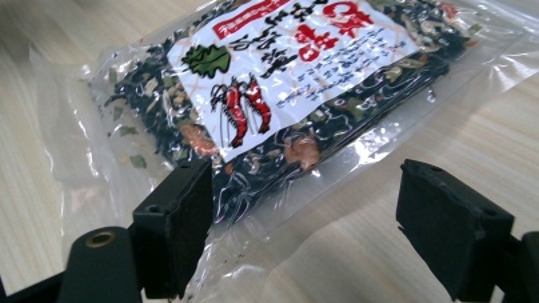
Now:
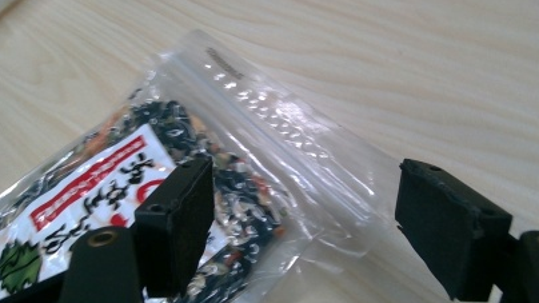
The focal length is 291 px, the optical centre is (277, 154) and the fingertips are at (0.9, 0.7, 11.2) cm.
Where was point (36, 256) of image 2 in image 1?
[224, 53]
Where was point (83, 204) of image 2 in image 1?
[265, 21]
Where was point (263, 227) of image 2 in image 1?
[454, 39]
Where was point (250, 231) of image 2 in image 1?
[440, 42]
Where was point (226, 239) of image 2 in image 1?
[416, 48]
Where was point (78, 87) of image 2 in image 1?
out of view
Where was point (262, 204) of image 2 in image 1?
[449, 25]
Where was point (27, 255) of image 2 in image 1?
[213, 54]
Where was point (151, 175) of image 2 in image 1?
out of view
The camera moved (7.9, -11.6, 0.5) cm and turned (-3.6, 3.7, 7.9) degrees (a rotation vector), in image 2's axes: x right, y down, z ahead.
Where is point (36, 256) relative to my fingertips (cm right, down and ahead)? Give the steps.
In image 1: (224, 53)
Lens distortion: small
Corrected for the turn = (224, 53) rotated by (3.6, -3.7, -7.9) degrees = (188, 40)
Shift in y = 40 - 256 = -216 px
Pixels from centre = 40 - 154 = -114 px
Depth = (focal length · move down - pixels from centre · move ahead) / shift = (291 · (-11.6) - (-114) · 0.5) / (-216) = (-3375.6 - (-57)) / (-216) = -3318.6 / (-216) = 15.4 cm
Right of the camera ≈ -12.9 cm
Down from the camera ≈ 5.5 cm
From the fingertips = (right, down, depth) - fingertips = (-12.9, 5.5, 15.4) - (0.9, 0.7, 11.2) = (-13.8, 4.8, 4.2) cm
If I closed now, would that point be between the fingertips? no
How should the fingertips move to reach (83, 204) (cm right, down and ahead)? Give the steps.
In image 1: (265, 21)
Lens distortion: small
Corrected for the turn = (265, 21) rotated by (3.6, -3.7, -7.9) degrees = (225, 2)
Shift in y = 2 - 204 = -202 px
Pixels from centre = 2 - 154 = -152 px
Depth = (focal length · move down - pixels from centre · move ahead) / shift = (291 · (-11.6) - (-152) · 0.5) / (-202) = (-3375.6 - (-76)) / (-202) = -3299.6 / (-202) = 16.3 cm
Right of the camera ≈ -11.0 cm
Down from the camera ≈ 2.9 cm
From the fingertips = (right, down, depth) - fingertips = (-11.0, 2.9, 16.3) - (0.9, 0.7, 11.2) = (-11.9, 2.2, 5.1) cm
If I closed now, would that point be between the fingertips? no
